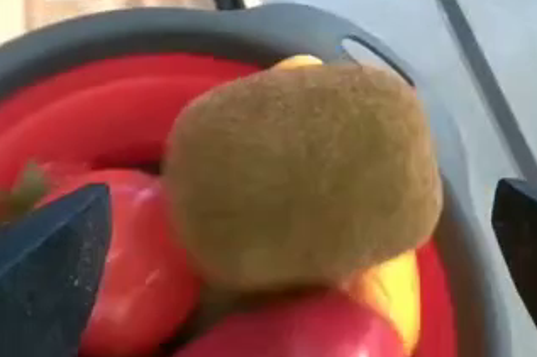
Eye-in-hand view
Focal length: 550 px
* **required jaw opening for the fuzzy brown kiwi:** 7cm.
* **depth at the fuzzy brown kiwi:** 13cm.
